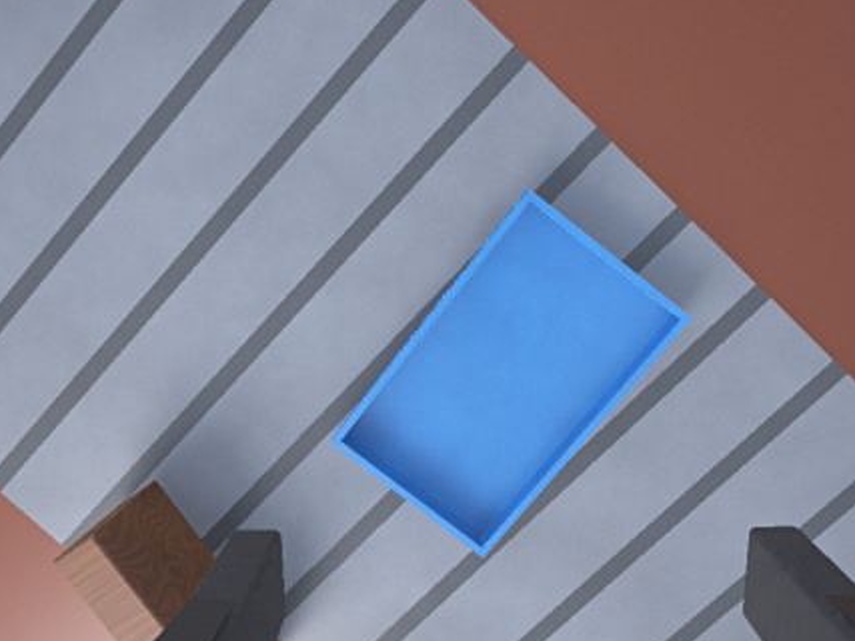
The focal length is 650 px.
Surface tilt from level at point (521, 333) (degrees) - 0 deg
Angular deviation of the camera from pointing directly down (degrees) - 12 deg
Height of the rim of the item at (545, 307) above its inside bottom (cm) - 1.0 cm
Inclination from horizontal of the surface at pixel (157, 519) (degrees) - 90 deg
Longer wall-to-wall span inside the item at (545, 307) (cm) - 11.9 cm
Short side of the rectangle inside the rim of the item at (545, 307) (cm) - 7.1 cm
